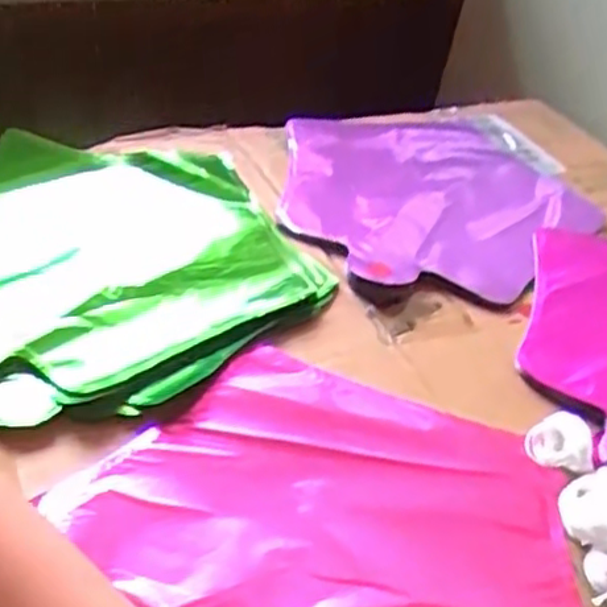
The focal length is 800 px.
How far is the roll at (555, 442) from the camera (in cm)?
41.1
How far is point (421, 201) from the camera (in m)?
0.61
